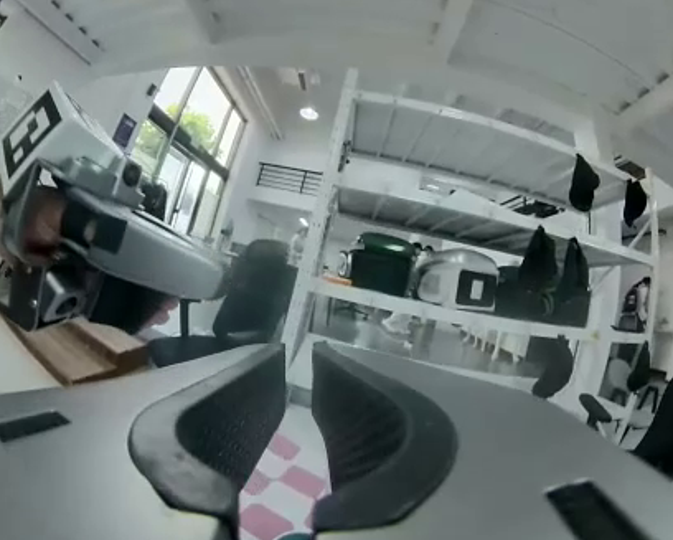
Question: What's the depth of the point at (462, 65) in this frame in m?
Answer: The camera is separated from the point at (462, 65) by 1.41m.

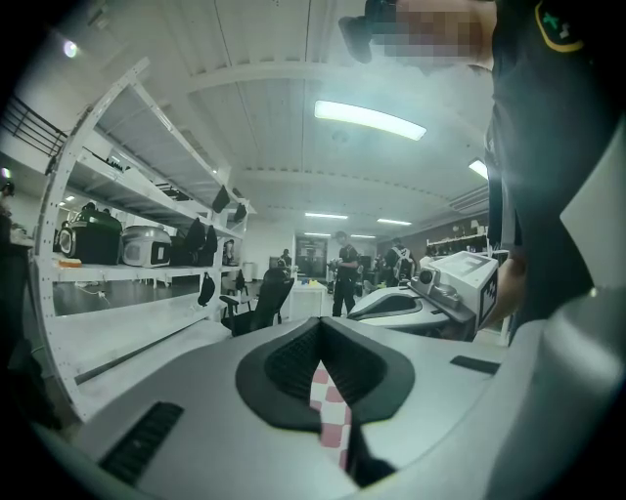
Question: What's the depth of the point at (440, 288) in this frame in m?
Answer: The camera is separated from the point at (440, 288) by 0.15m.

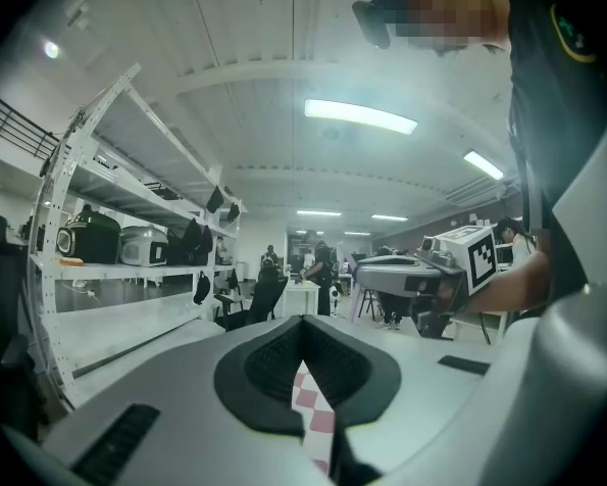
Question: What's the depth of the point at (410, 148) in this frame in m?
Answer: The camera is separated from the point at (410, 148) by 1.92m.

